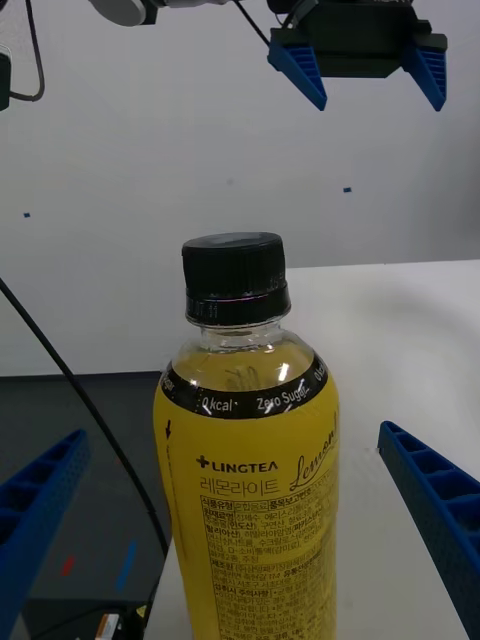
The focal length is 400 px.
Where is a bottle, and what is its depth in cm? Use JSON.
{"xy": [245, 451], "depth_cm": 10.6}
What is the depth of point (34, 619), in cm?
71.6
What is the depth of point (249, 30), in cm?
139.6
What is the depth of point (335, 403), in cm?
12.3
